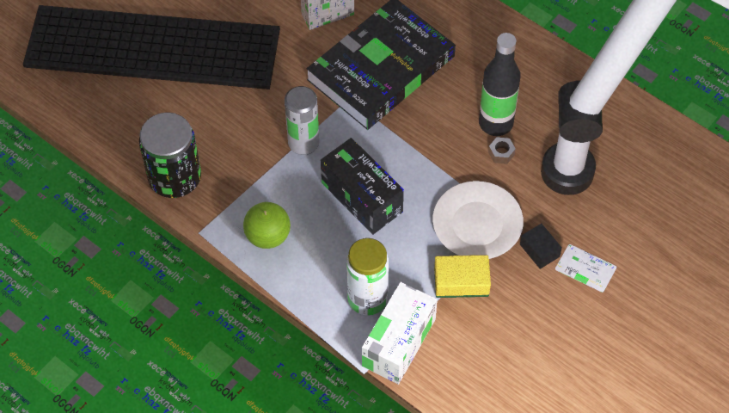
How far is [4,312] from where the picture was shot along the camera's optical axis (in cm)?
326.9

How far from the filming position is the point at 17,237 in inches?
132.40

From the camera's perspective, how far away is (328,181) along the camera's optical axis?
98.68 inches

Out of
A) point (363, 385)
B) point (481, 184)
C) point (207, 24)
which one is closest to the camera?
point (481, 184)

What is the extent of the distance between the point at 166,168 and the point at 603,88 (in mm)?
703

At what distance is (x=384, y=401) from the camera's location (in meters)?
3.163

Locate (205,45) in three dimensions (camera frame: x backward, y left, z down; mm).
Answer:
(-2665, 279, -282)

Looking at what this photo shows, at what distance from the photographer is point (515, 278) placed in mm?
2450

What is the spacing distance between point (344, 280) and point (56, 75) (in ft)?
2.120

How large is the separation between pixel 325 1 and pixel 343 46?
0.087 metres

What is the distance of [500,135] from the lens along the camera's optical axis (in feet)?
8.487

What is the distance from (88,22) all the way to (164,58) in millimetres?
161

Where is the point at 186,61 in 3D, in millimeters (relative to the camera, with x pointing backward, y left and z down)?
(-2647, 309, -252)

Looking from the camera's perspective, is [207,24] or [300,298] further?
[207,24]

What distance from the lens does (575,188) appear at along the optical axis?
250.5 centimetres

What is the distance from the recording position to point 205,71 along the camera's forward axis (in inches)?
103.78

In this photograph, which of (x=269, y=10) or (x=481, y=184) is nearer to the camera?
(x=481, y=184)
